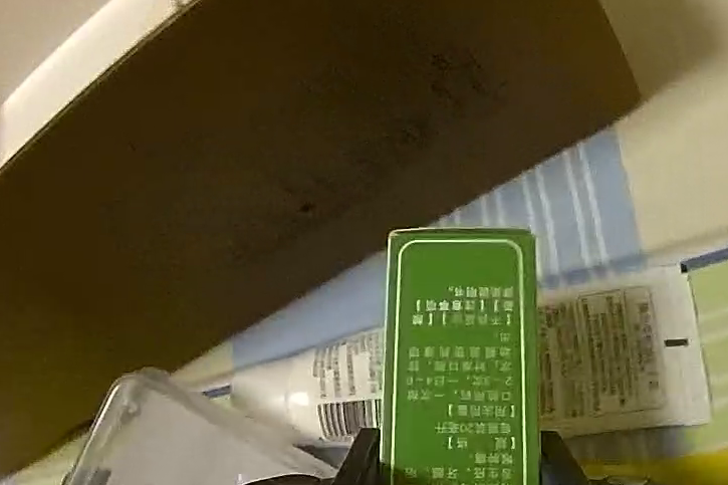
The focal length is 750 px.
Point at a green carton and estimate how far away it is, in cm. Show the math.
Pixel: (462, 379)
Opposite edges: (381, 442), (540, 442)
Size in the image = 540 - 381 = 159 px
Actual size ~ 2.8 cm
Depth = focal length * actual size / size in the image = 750 * 2.8 / 159 = 13.2 cm
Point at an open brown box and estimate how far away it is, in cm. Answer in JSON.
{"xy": [259, 138], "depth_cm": 19.3}
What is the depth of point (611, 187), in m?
0.223
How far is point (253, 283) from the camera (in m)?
0.249
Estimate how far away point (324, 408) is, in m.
0.199
